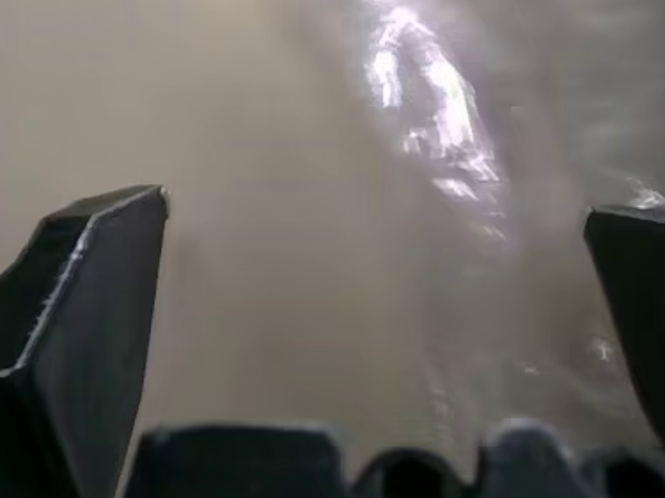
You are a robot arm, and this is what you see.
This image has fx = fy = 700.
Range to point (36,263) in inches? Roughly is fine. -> 3 inches
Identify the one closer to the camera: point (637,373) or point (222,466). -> point (222,466)
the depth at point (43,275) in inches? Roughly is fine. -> 3 inches
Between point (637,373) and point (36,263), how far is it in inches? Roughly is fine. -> 3 inches
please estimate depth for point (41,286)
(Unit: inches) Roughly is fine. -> 3 inches
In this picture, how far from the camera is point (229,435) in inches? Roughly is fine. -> 2 inches
